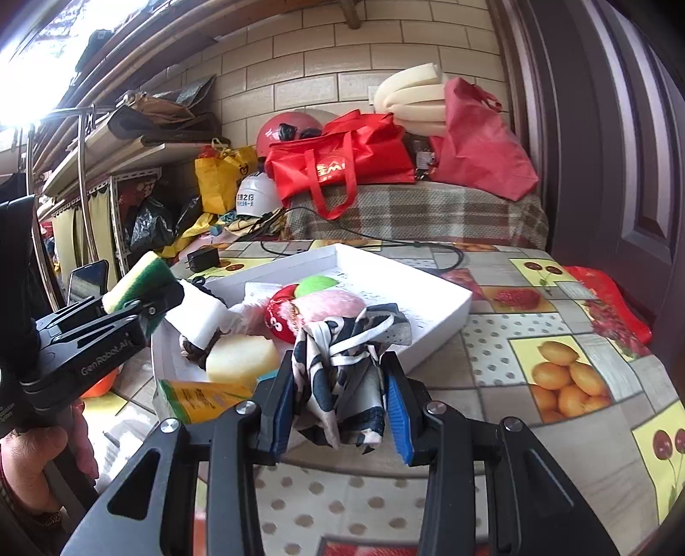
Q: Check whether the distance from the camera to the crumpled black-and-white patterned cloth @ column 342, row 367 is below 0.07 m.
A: no
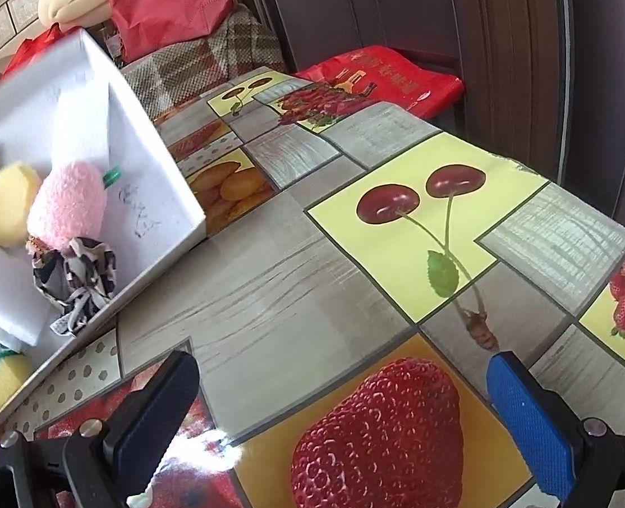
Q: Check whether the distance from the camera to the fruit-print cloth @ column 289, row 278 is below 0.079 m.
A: no
